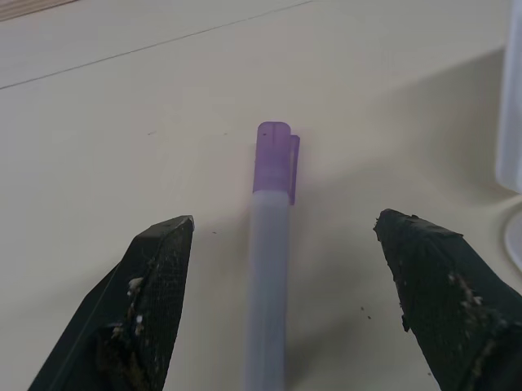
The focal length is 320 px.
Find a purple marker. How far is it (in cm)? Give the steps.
Location: (272, 236)
Endpoints: (249, 255), (288, 258)
Size in the image = √((288 - 249)² + (258 - 255)²) = 39 px
Physical size ≈ 1.6 cm
Depth = focal length × physical size / size in the image = 320 × 1.6 / 39 = 13.1 cm
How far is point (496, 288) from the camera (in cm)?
6.1
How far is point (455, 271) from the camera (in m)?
0.065
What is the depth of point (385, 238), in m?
0.100
